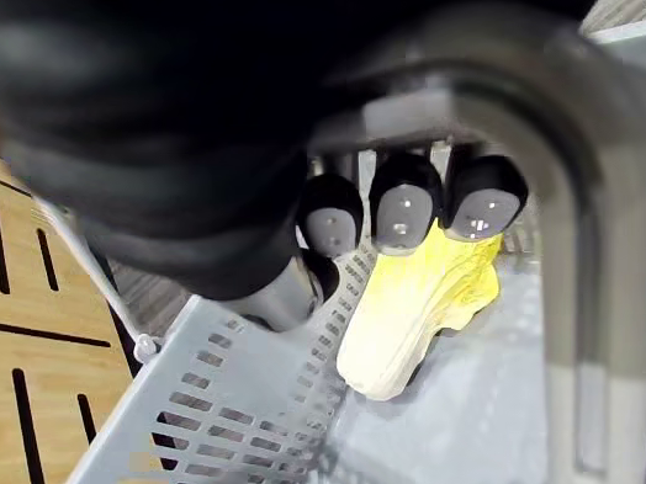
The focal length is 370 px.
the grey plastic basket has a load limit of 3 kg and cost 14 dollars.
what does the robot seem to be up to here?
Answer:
it seems to be picking up or putting down a leafy yellow and white item in a basket.
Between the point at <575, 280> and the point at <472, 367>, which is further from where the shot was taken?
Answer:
The point at <472, 367>
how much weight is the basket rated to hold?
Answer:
it's rated to hold 3 kg.
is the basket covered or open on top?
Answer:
it's open on top, you can see right down into it.
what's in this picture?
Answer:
a black robot hand with grey fingertips is over a light grey plastic basket holding a yellow and white thing that looks like a napa cabbage, with a slotted wooden surface off to the left.
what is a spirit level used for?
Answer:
it's used to check whether a surface is perfectly horizontal or vertical.
